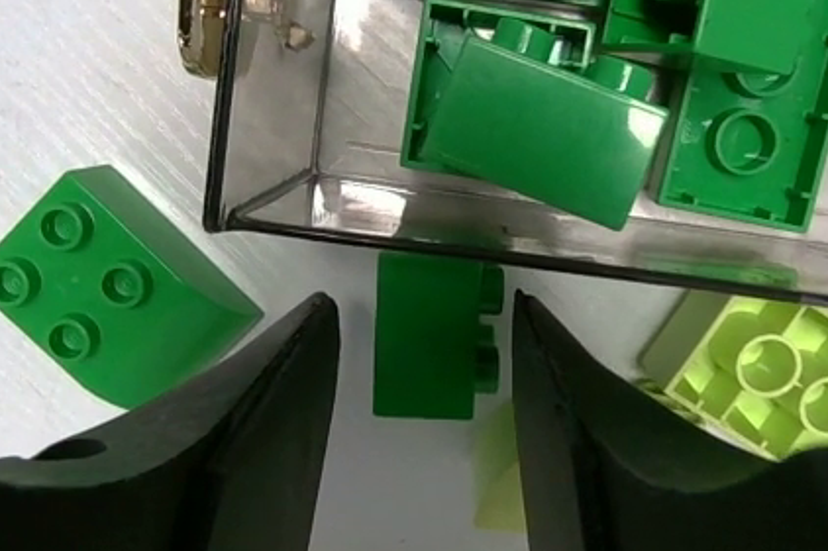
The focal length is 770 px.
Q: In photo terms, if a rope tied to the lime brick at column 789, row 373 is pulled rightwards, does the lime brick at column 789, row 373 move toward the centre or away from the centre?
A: away from the centre
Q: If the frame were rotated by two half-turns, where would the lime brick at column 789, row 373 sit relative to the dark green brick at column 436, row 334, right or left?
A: right
